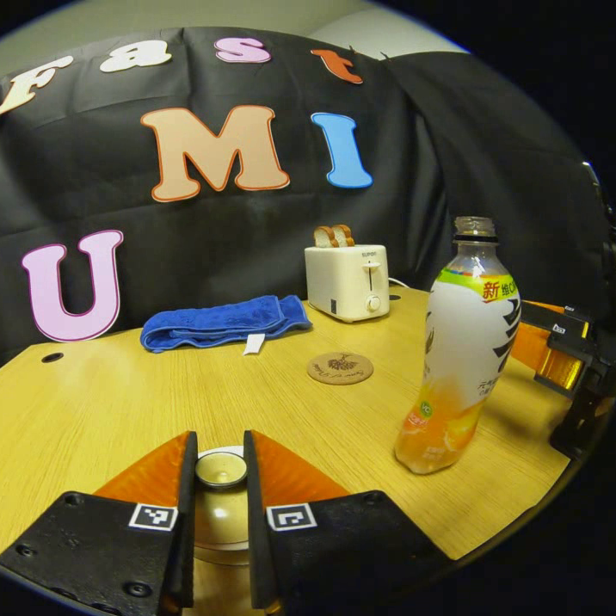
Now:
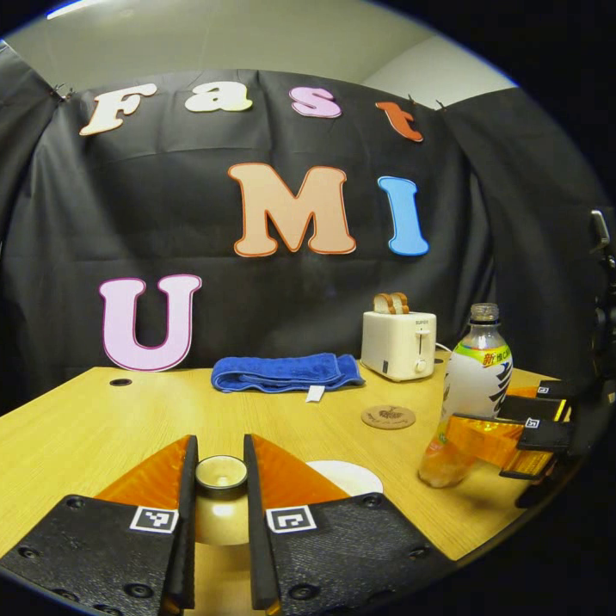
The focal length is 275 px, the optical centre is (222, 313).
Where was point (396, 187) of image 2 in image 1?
[332, 123]
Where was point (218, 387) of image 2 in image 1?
[148, 348]
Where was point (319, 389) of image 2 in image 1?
[259, 338]
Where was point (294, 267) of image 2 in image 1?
[222, 207]
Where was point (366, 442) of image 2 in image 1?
[314, 403]
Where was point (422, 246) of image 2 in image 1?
[365, 179]
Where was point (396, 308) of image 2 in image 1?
[339, 241]
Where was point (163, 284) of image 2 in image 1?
[83, 244]
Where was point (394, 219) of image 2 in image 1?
[331, 153]
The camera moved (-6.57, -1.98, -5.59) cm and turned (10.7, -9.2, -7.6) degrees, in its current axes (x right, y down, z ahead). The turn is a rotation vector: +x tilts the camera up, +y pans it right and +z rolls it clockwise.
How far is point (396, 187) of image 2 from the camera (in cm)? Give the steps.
In image 1: (332, 123)
Lens distortion: too large to triangulate
Depth by eye: about 70.5 cm
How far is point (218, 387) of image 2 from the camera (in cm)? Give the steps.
In image 1: (148, 348)
Lens distortion: too large to triangulate
Depth by eye: about 57.1 cm
